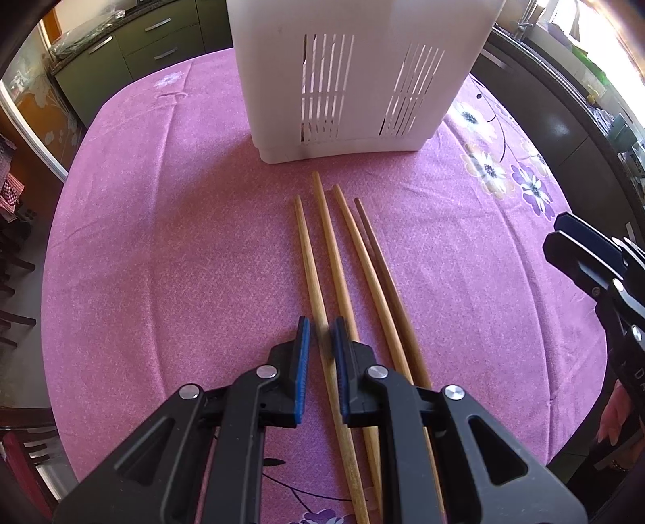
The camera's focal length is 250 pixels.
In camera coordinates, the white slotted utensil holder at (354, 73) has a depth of 98 mm.
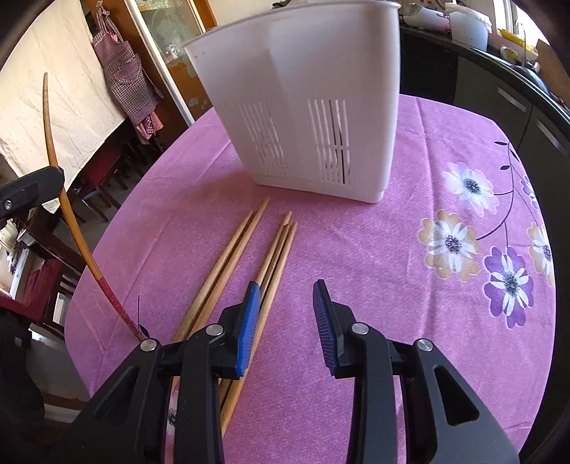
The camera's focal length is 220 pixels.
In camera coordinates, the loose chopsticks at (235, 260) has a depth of 177 mm.
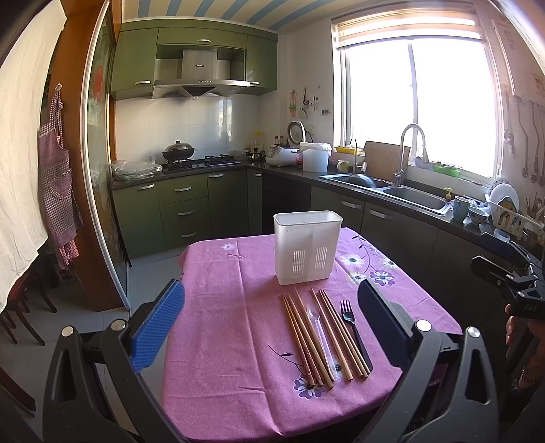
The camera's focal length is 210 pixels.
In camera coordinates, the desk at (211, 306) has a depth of 401 mm.
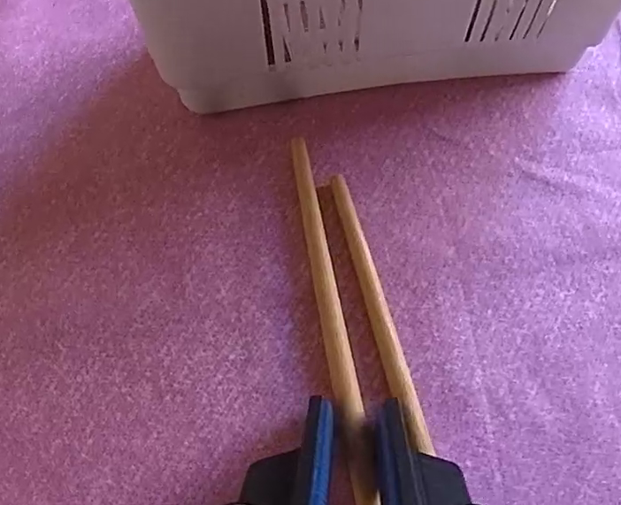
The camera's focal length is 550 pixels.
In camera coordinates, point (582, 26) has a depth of 135 mm.
